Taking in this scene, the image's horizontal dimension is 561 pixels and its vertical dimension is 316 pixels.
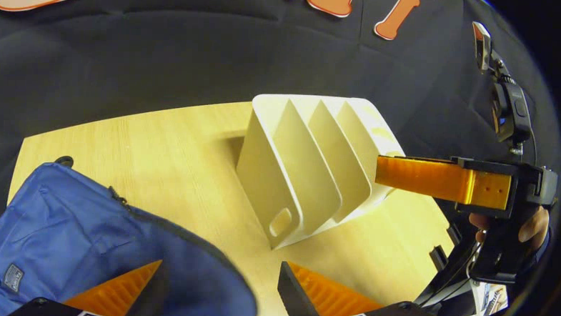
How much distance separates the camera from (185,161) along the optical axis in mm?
464

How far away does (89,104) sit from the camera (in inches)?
15.04

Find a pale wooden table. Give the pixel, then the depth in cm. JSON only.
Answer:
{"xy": [164, 150], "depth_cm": 46.3}

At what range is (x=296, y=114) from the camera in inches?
16.31

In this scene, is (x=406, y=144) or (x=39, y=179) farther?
(x=406, y=144)

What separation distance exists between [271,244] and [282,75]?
0.515 metres

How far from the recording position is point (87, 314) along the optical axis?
0.140 feet

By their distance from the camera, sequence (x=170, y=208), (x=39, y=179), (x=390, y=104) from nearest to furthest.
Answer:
(x=39, y=179)
(x=170, y=208)
(x=390, y=104)

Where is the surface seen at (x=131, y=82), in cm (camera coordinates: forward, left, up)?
(40.6, 31.6, 20.4)

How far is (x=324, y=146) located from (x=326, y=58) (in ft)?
1.088

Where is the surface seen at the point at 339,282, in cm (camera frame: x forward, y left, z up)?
(38.6, -13.6, -26.9)

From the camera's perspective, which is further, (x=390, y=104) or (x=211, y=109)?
(x=390, y=104)

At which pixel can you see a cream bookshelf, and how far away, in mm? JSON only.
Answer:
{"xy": [306, 164], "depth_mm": 407}

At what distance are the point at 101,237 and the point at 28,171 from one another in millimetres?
350

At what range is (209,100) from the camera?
605 millimetres

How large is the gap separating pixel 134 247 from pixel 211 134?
1.230 feet

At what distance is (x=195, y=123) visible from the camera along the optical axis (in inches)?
22.03

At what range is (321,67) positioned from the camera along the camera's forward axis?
648 millimetres

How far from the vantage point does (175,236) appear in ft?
0.847

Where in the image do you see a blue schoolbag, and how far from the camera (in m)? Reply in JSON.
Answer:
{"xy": [71, 250], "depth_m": 0.177}
